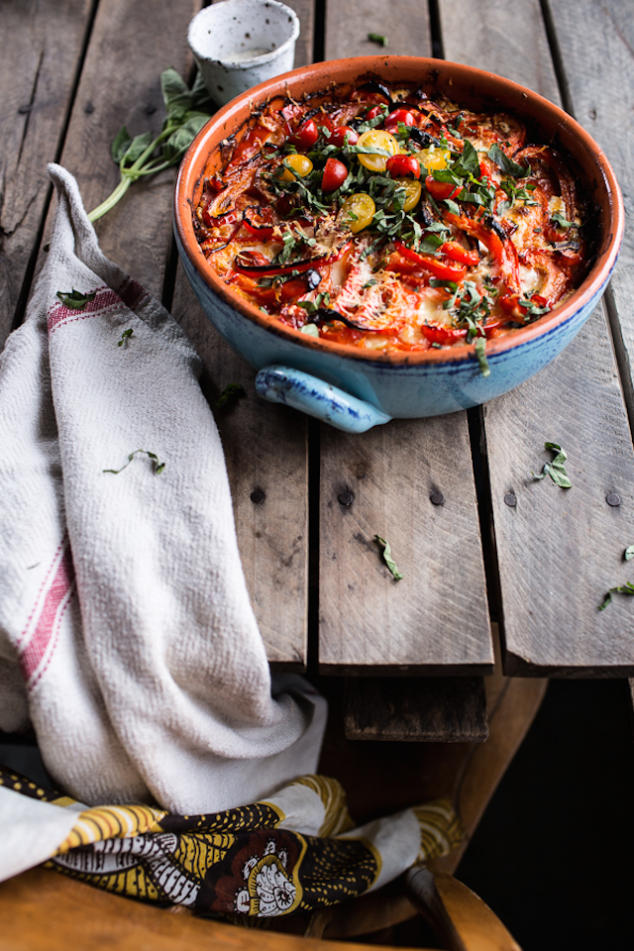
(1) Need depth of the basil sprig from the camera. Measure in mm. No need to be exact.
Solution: 624
